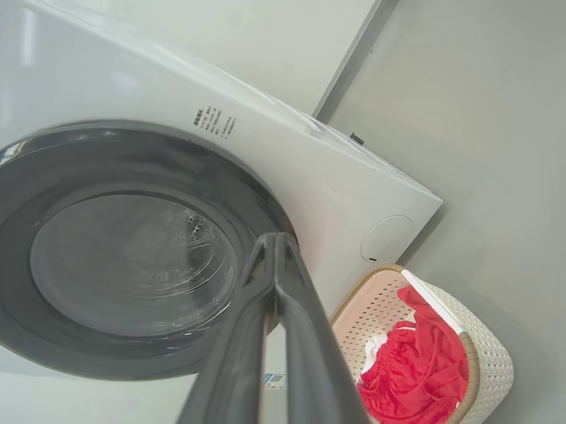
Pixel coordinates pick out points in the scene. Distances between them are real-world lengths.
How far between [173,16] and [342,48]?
0.544m

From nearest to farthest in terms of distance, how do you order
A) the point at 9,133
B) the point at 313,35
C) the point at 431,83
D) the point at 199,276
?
the point at 9,133 < the point at 199,276 < the point at 431,83 < the point at 313,35

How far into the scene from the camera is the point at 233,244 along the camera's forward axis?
18.40 inches

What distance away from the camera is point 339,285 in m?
0.574

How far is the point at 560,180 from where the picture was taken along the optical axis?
0.407 m

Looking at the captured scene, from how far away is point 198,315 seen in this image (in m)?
0.563

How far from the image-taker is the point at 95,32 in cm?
32.4

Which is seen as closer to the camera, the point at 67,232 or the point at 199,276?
the point at 67,232

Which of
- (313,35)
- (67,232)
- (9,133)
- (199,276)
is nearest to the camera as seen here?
(9,133)

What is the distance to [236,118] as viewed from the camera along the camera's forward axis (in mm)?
396

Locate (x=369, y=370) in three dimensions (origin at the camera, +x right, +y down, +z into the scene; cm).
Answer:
(16.6, 30.5, 52.8)

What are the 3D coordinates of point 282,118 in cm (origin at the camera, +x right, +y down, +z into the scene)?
(-0.1, -12.9, 41.4)

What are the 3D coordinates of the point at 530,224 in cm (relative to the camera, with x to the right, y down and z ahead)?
(37.6, 1.9, 42.4)

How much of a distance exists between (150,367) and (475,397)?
21.36 inches

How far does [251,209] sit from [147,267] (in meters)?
0.240

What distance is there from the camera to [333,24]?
981mm

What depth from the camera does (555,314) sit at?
1.185 ft

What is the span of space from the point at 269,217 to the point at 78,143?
253mm

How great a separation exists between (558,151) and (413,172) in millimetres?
281

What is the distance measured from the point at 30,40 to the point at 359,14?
96.8cm

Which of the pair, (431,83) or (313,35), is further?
(313,35)

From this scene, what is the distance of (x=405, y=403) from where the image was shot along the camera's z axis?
433 mm

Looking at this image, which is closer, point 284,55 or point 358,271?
point 358,271
